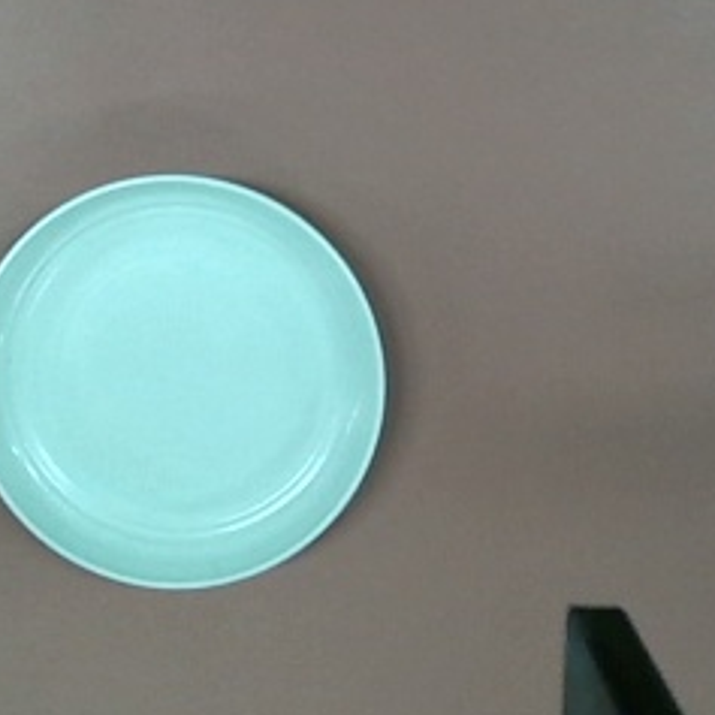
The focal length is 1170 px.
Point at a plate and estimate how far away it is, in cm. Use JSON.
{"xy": [176, 339], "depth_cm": 57.0}
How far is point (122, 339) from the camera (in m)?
0.57
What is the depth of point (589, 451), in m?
0.58
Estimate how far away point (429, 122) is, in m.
0.56
